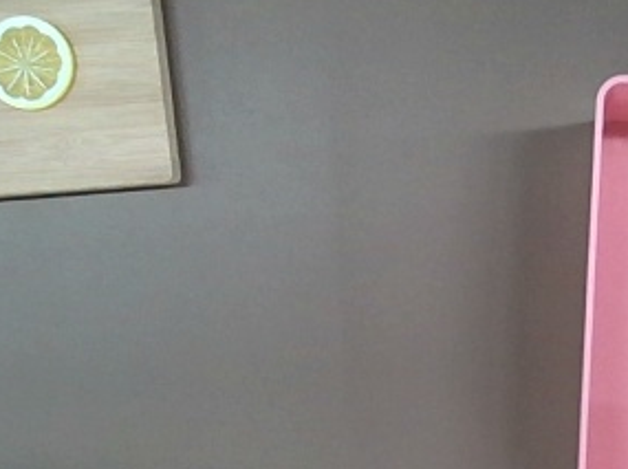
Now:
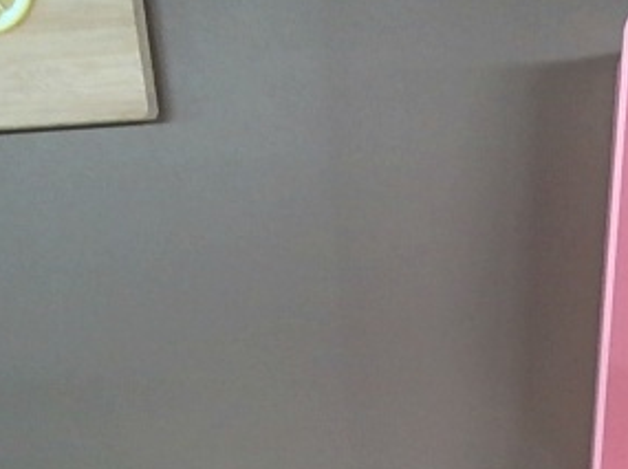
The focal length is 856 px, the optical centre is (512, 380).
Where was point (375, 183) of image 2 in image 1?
[377, 239]
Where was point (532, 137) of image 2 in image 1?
[518, 196]
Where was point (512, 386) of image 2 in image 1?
[503, 423]
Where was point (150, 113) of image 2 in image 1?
[174, 178]
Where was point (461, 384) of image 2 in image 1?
[456, 422]
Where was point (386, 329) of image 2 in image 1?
[387, 371]
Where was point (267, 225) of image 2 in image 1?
[278, 278]
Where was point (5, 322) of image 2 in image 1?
[35, 368]
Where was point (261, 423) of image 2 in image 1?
[270, 461]
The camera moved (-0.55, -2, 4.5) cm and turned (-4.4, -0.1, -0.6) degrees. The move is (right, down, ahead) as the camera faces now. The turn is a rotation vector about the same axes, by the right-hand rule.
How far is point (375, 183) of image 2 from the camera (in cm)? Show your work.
Match in image 1: (377, 239)
Lens distortion: small
Corrected for the turn = (377, 239) rotated by (4.4, 0.1, 0.6) degrees = (378, 169)
Shift in y = 169 - 183 = -14 px
Pixels from centre = 169 - 380 = -211 px
Depth = (focal length * move down - pixels from centre * move ahead) / shift = (856 * (-2) - (-211) * 4.5) / (-14) = (-1712 - (-949.5)) / (-14) = -762.5 / (-14) = 54.5 cm
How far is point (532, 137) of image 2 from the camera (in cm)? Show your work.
Match in image 1: (518, 196)
Lens distortion: small
Corrected for the turn = (518, 196) rotated by (4.4, 0.1, 0.6) degrees = (522, 126)
Shift in y = 126 - 137 = -11 px
Pixels from centre = 126 - 380 = -254 px
Depth = (focal length * move down - pixels from centre * move ahead) / shift = (856 * (-2) - (-254) * 4.5) / (-11) = (-1712 - (-1143)) / (-11) = -569 / (-11) = 51.7 cm
